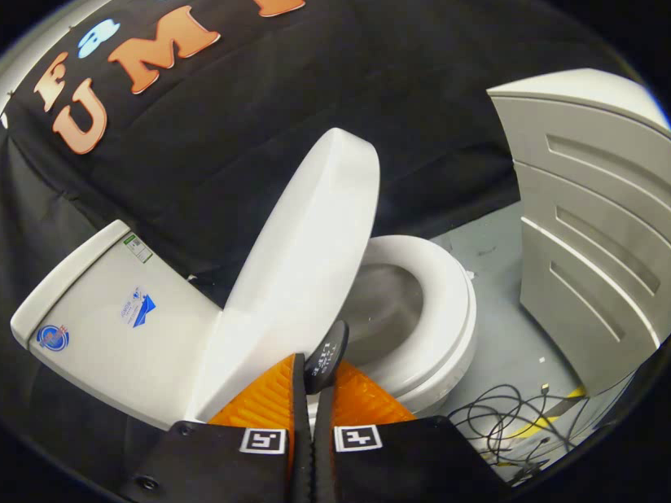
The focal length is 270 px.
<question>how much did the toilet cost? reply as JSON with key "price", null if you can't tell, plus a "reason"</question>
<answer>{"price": null, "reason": "can't tell the price from the photo"}</answer>
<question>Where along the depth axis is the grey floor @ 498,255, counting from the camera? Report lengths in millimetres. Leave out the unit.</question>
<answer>766</answer>
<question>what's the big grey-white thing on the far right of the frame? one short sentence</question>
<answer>It's a white plastic-looking cabinet or drawer unit with three recessed slots in its front.</answer>
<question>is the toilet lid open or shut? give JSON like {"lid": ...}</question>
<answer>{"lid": "open"}</answer>
